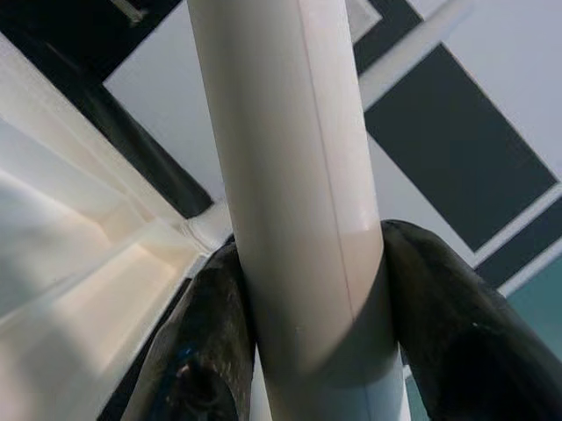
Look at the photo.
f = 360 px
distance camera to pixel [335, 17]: 7.0cm
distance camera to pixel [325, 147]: 7.0cm
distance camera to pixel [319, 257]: 7.0cm
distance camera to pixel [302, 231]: 7.0cm
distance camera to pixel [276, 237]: 7.1cm
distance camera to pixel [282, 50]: 6.7cm
